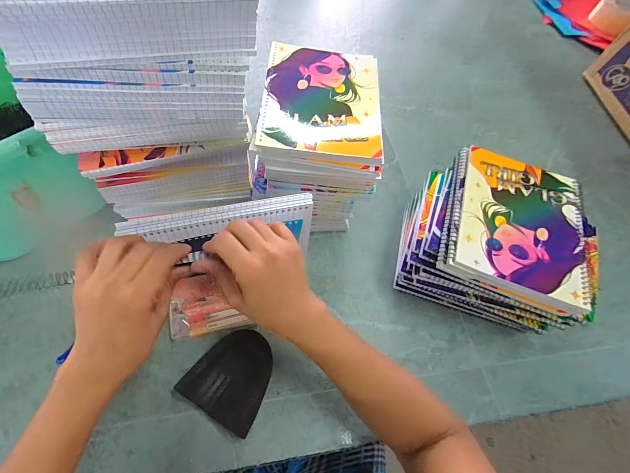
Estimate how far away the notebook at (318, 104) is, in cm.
40.8
